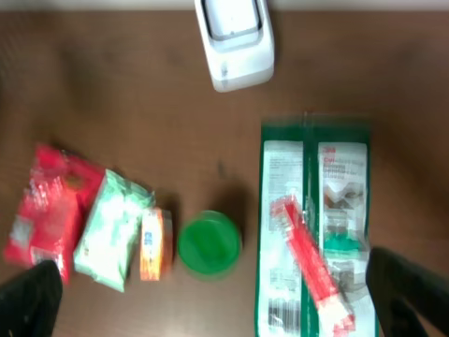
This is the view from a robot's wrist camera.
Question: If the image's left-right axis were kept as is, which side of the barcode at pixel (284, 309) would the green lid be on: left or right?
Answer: Left.

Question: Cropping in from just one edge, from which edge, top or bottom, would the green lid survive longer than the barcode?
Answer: Bottom.

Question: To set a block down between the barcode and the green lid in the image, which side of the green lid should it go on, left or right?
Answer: Right.

